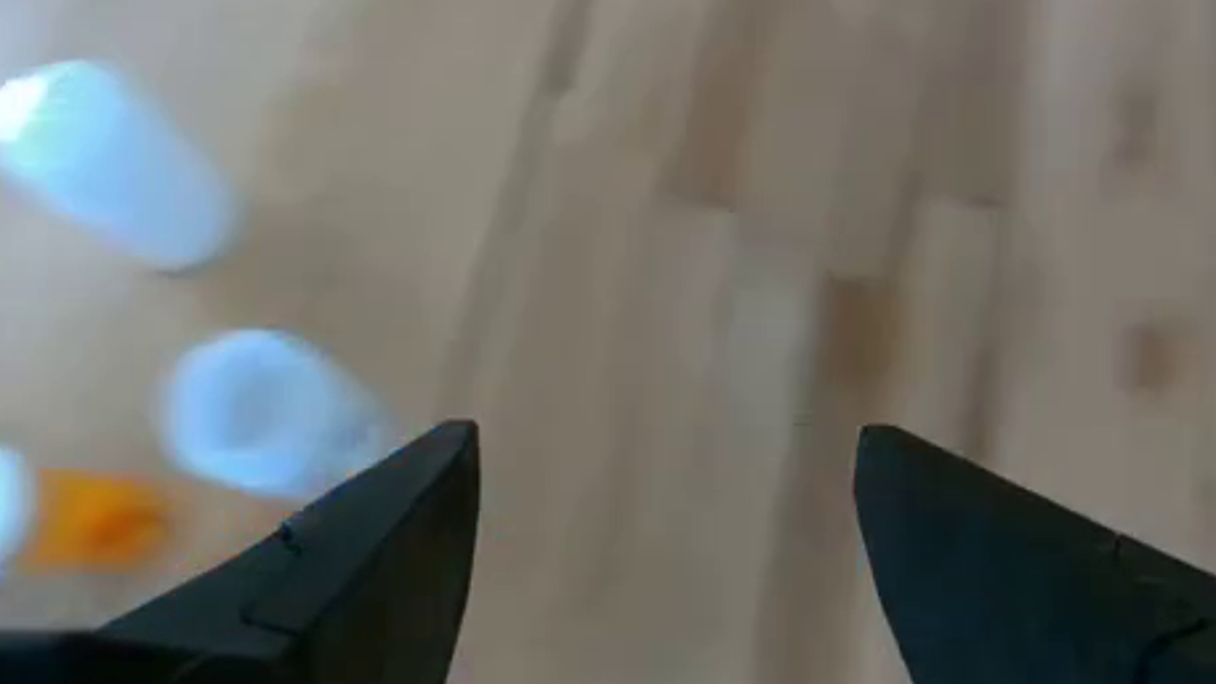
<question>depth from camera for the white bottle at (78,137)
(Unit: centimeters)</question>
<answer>The white bottle at (78,137) sits about 19.5 cm away.</answer>
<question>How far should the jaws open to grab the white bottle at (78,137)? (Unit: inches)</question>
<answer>Looks like 1.3 in.</answer>
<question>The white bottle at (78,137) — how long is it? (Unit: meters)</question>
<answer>It's 0.066 m long.</answer>
